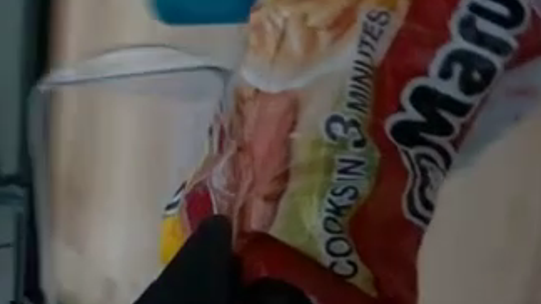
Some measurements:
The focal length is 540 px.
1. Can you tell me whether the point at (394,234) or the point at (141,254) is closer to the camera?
For the point at (394,234) versus the point at (141,254), closer to the camera is the point at (394,234).
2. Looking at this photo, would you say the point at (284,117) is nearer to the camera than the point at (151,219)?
yes
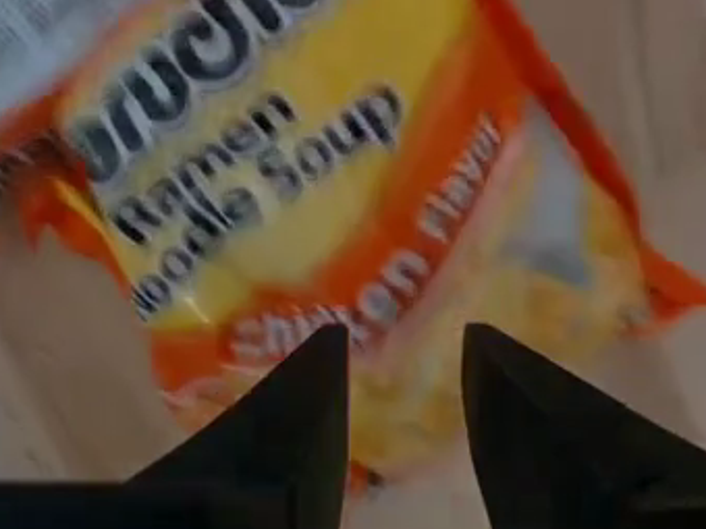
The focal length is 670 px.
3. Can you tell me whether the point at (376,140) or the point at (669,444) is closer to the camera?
For the point at (376,140) versus the point at (669,444), closer to the camera is the point at (669,444).
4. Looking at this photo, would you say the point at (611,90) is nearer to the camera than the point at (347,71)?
no
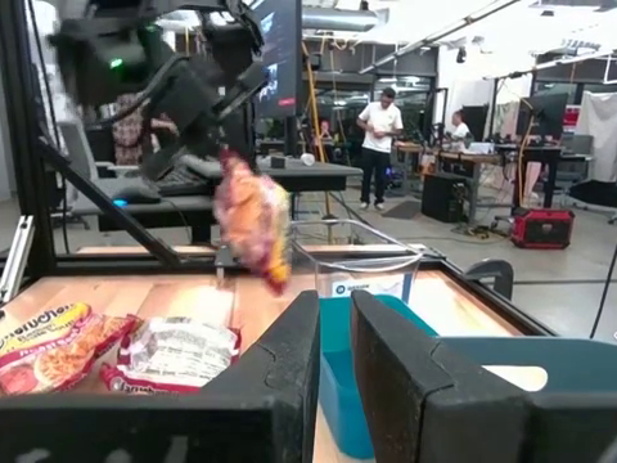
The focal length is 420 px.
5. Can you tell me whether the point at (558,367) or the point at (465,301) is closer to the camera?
For the point at (558,367) versus the point at (465,301), closer to the camera is the point at (558,367).
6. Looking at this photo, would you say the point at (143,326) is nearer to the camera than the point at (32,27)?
yes
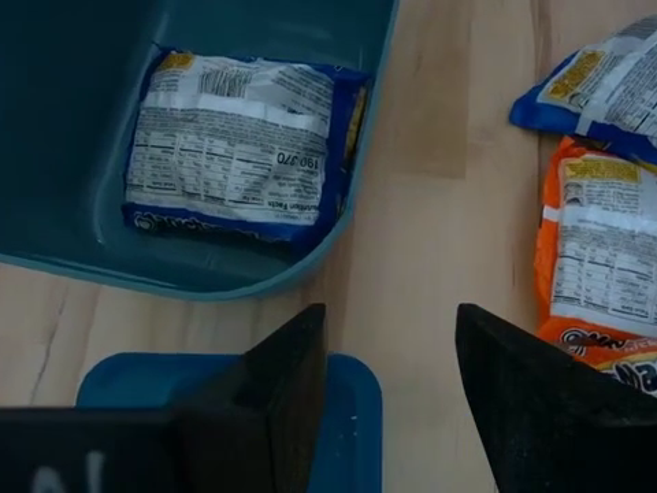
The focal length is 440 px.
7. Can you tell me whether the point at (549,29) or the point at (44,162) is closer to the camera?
For the point at (549,29) versus the point at (44,162), closer to the camera is the point at (44,162).
